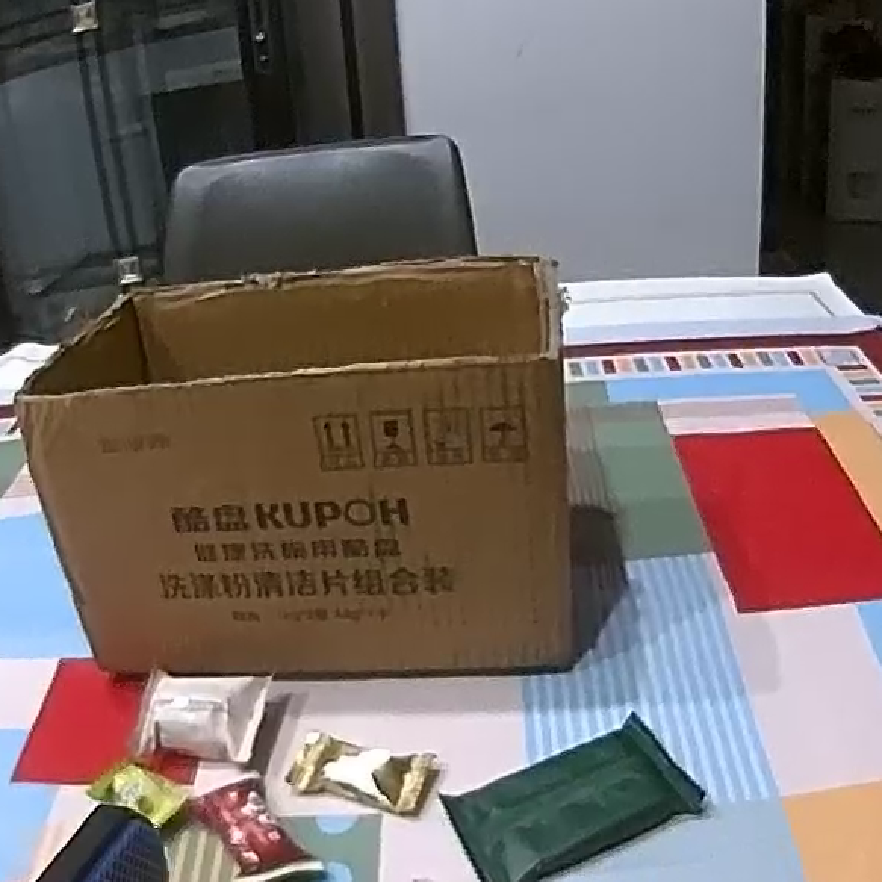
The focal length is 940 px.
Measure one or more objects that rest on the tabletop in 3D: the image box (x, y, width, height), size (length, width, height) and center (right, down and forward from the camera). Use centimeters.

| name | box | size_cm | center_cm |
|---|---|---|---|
| white wrapped snack | [133, 673, 139, 91] | [5.8, 3.6, 2.7] | [-10.7, 12.1, 38.9] |

